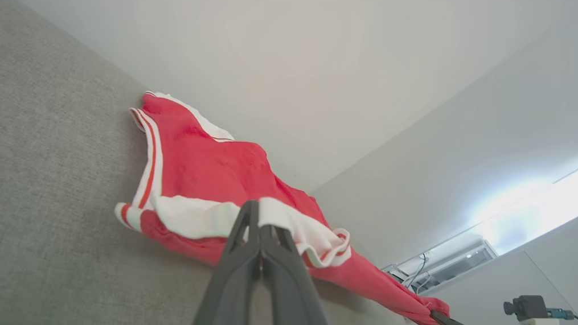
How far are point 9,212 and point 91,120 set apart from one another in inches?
4.28

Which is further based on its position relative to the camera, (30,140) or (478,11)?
(478,11)

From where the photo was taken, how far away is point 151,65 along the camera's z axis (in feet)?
1.649

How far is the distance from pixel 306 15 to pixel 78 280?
0.538m

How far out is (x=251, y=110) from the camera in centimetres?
62.6

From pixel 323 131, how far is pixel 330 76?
0.145m

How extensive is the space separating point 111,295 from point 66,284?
0.025 m

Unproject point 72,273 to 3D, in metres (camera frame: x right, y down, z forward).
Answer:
(-0.120, 0.061, 0.138)

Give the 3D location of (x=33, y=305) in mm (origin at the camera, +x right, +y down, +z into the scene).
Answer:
(-124, 69, 116)

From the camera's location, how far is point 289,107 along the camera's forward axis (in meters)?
0.651

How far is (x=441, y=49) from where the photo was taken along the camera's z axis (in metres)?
0.673

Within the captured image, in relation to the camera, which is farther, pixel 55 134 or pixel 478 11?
pixel 478 11

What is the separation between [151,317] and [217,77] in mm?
482

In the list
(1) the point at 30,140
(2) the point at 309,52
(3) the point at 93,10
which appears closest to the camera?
(1) the point at 30,140

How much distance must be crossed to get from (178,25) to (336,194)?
2.175 feet

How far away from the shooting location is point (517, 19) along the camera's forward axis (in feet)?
2.231

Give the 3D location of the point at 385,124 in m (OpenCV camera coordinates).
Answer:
(0.254, -0.101, 0.775)

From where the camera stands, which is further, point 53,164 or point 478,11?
point 478,11

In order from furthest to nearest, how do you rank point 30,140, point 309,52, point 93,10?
point 309,52 → point 93,10 → point 30,140

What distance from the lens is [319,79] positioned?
62.8 centimetres

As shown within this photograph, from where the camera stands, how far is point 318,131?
72.3cm

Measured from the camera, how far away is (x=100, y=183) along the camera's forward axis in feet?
0.616

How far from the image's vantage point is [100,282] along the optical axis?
0.148m
